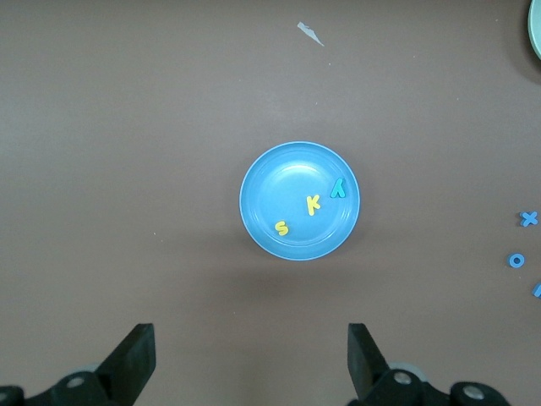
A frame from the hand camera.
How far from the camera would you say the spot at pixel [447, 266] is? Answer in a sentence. In camera coordinates, the spot at pixel [447, 266] has a depth of 568mm.
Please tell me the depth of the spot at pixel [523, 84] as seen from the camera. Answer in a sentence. In camera coordinates, the spot at pixel [523, 84] has a depth of 526mm.
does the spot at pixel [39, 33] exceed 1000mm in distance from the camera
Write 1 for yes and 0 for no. 0
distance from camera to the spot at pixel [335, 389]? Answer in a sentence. The distance from the camera to the spot at pixel [335, 389] is 602mm.
